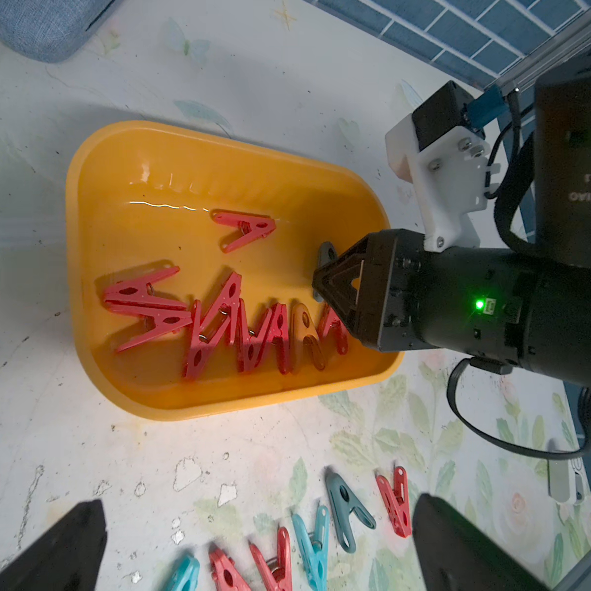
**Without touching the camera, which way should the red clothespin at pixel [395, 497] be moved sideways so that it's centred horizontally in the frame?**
left

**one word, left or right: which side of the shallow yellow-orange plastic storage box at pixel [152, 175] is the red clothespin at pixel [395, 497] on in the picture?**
right

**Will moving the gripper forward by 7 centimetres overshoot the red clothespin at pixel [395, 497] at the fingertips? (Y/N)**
N

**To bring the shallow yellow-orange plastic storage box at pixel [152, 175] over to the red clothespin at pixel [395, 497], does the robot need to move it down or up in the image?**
down

